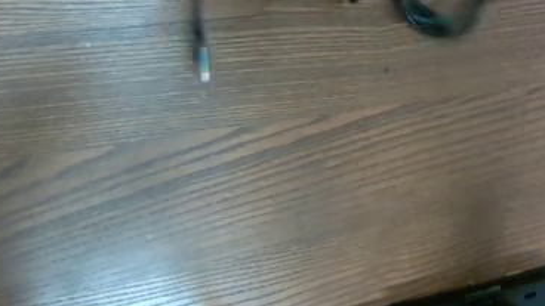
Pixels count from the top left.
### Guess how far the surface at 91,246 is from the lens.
About 38.0 centimeters from the camera.

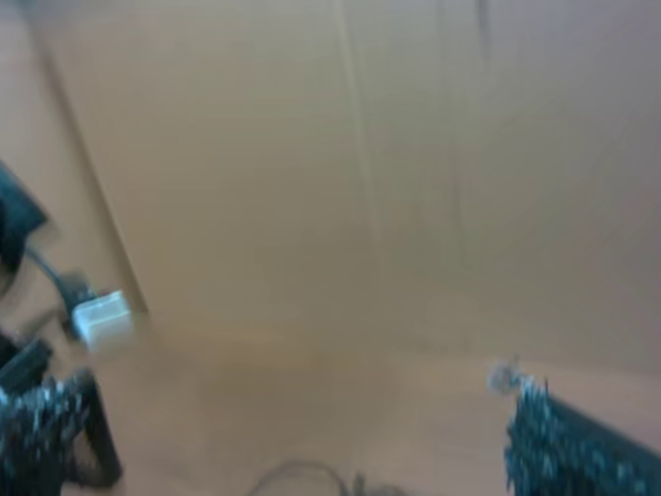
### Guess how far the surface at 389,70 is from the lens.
About 63.4 centimeters from the camera.

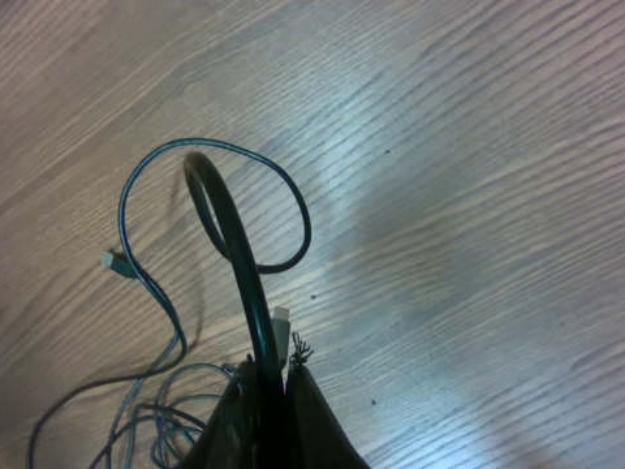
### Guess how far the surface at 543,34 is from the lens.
About 33.5 centimeters from the camera.

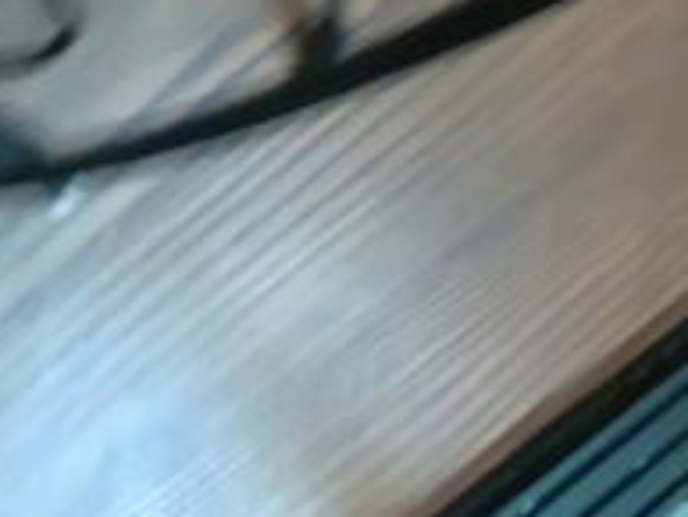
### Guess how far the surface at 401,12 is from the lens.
About 35.9 centimeters from the camera.

